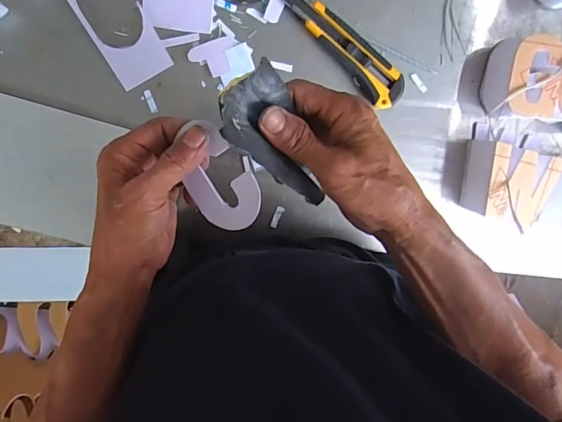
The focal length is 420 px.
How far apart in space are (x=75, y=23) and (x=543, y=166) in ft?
1.72

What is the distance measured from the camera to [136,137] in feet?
0.95

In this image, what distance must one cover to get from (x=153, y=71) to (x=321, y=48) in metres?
0.18

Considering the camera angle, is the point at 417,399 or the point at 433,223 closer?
the point at 417,399

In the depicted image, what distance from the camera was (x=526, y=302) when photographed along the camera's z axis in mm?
1460

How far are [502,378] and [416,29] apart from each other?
355 mm

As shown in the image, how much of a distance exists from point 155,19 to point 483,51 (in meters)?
0.37

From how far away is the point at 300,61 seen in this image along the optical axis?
45.4 cm

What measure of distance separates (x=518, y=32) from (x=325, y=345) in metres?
0.43

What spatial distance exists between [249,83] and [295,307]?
0.15 m

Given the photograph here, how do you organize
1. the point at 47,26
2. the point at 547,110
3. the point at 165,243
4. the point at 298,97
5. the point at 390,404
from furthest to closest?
1. the point at 547,110
2. the point at 47,26
3. the point at 165,243
4. the point at 298,97
5. the point at 390,404

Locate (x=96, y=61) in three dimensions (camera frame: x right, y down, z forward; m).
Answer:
(-0.194, -0.157, 0.412)

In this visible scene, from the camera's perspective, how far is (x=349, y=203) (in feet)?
0.92

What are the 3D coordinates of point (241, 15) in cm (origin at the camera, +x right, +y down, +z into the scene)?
(-4.3, -21.0, 43.2)

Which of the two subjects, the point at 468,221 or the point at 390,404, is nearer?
the point at 390,404

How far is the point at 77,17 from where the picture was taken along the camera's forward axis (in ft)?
1.31

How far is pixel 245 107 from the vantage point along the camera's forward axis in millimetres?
270

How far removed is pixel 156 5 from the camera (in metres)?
0.41

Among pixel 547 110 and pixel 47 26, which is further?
pixel 547 110

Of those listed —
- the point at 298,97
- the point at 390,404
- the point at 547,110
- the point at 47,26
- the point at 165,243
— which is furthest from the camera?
the point at 547,110

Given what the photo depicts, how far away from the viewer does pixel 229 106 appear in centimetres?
25.6

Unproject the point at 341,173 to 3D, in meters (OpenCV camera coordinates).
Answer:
(0.038, -0.024, 0.271)

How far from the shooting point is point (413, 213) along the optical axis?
28.4 cm
